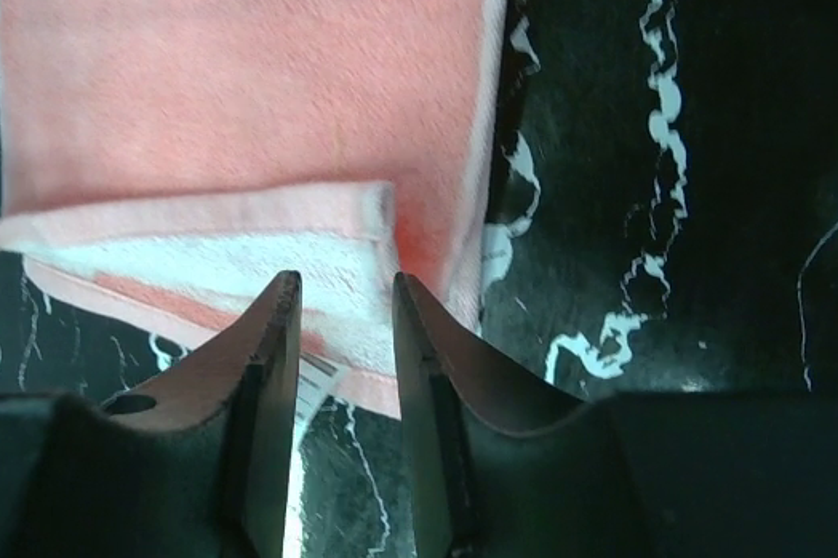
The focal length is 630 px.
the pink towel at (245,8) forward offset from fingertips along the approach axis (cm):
10.4
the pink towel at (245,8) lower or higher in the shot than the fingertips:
higher
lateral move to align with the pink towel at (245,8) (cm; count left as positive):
+3.4
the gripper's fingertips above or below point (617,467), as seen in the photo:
above
